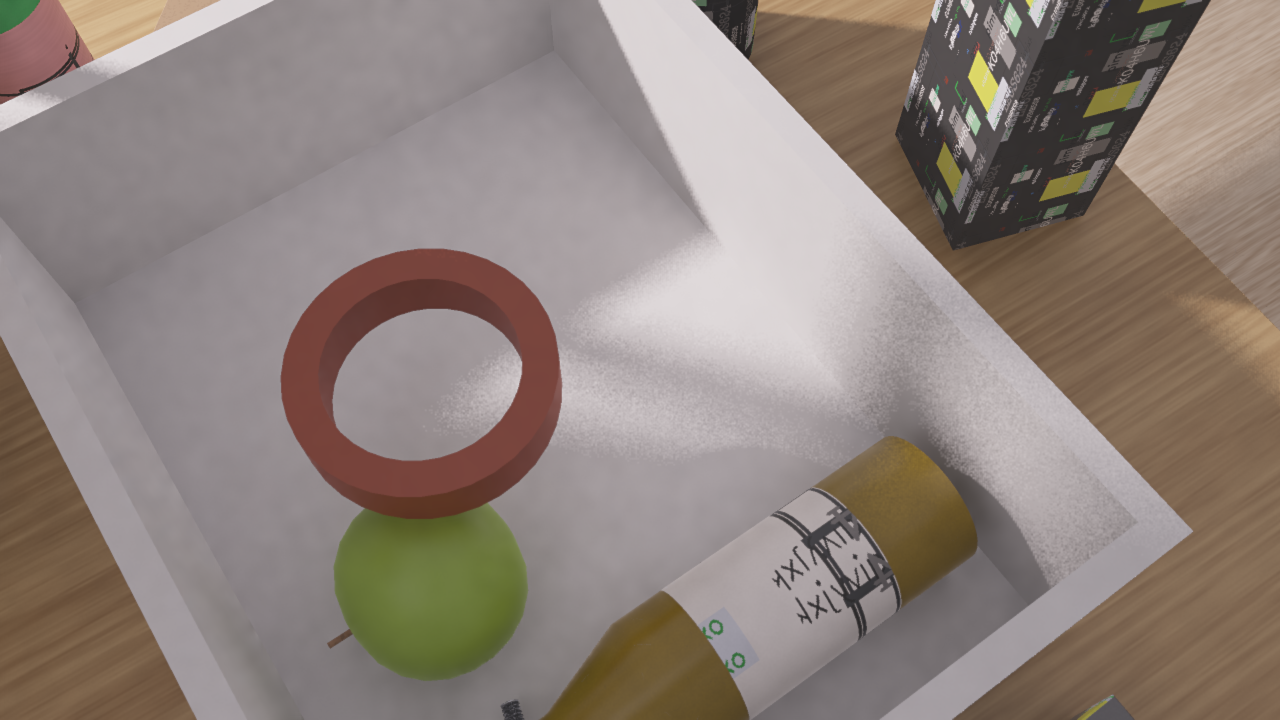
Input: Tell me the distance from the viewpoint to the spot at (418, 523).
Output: Roughly 44.2 cm
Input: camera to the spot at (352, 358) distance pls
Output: Roughly 55.9 cm
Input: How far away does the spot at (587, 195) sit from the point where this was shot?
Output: Roughly 60.0 cm
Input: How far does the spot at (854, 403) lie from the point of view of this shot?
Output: Roughly 54.8 cm
